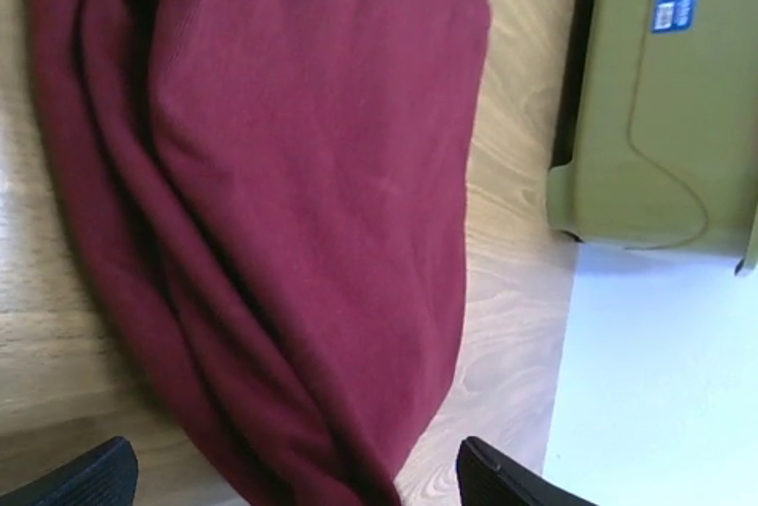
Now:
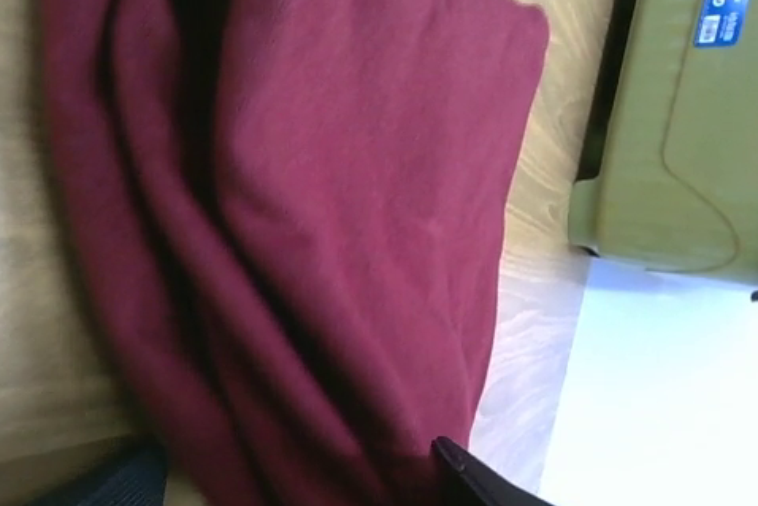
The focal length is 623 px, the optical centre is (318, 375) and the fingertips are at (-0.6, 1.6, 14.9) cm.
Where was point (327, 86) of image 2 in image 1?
[266, 57]
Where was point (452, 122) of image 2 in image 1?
[397, 92]
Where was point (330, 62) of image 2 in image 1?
[266, 37]
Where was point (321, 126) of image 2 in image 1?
[263, 91]
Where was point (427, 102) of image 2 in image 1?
[368, 73]
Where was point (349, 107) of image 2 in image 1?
[290, 76]
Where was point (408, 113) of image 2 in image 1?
[349, 82]
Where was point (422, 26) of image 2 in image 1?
[354, 6]
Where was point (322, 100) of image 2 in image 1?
[262, 69]
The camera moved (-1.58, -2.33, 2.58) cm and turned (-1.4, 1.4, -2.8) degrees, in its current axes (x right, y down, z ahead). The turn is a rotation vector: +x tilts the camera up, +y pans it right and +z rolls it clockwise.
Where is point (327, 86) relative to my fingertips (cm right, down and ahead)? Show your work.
In image 1: (266, 57)
Lens distortion: small
With the camera's turn undone = (266, 57) rotated by (1.4, -1.4, 2.8) degrees = (266, 34)
Shift in x = 266 - 327 = -61 px
Pixels from centre = 266 - 318 = -52 px
Depth = (focal length × move right - pixels from centre × move ahead) / shift = (623 × (-1.58) - (-52) × 2.58) / (-61) = (-984.34 - (-134.16)) / (-61) = -850.18 / (-61) = 13.9 cm
Right of the camera = (x - centre x) × depth / focal length = (327 - 318) × 13.9 / 623 = 0.2 cm
Down from the camera = (y - centre y) × depth / focal length = (86 - 375) × 13.9 / 623 = -6.4 cm
From the fingertips = (right, down, depth) - fingertips = (0.2, -6.4, 13.9) - (-0.6, 1.6, 14.9) = (0.8, -8.0, -1.0) cm
Would closing now pinch that exact spot? no
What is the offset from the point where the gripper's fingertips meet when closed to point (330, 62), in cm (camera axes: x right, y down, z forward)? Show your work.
In image 1: (266, 37)
Lens distortion: small
With the camera's turn undone = (266, 37) rotated by (1.4, -1.4, 2.8) degrees = (267, 14)
Shift in x = 267 - 330 = -63 px
Pixels from centre = 267 - 318 = -51 px
Depth = (focal length × move right - pixels from centre × move ahead) / shift = (623 × (-1.58) - (-51) × 2.58) / (-63) = (-984.34 - (-131.58)) / (-63) = -852.76 / (-63) = 13.5 cm
Right of the camera = (x - centre x) × depth / focal length = (330 - 318) × 13.5 / 623 = 0.3 cm
Down from the camera = (y - centre y) × depth / focal length = (62 - 375) × 13.5 / 623 = -6.8 cm
From the fingertips = (right, down, depth) - fingertips = (0.3, -6.8, 13.5) - (-0.6, 1.6, 14.9) = (0.9, -8.4, -1.4) cm
Would closing now pinch that exact spot? no
